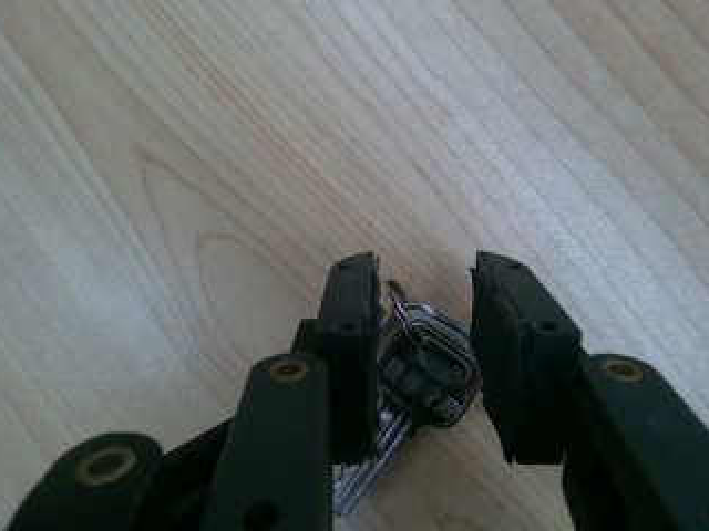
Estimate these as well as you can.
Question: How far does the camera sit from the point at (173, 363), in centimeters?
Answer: 13.6 cm

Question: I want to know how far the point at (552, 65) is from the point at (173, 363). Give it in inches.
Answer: 5.1 in

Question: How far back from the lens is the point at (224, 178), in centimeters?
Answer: 13.4 cm

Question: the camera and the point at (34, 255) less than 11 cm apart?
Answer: no

